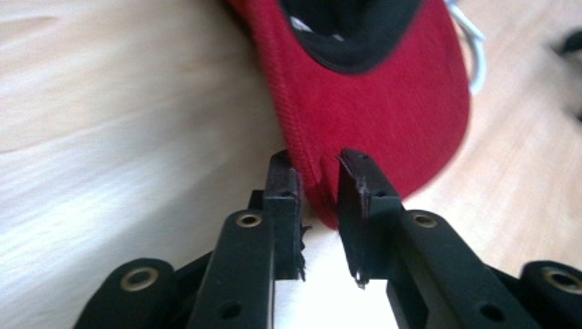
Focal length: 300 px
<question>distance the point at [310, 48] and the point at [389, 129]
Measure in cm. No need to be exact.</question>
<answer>7 centimetres</answer>
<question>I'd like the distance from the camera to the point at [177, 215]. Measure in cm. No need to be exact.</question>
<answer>13 centimetres</answer>
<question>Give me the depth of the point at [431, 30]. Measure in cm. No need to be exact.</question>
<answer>23 centimetres</answer>
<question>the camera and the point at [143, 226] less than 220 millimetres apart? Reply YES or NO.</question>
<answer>YES</answer>
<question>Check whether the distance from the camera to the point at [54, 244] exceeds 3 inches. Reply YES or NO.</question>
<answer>YES</answer>
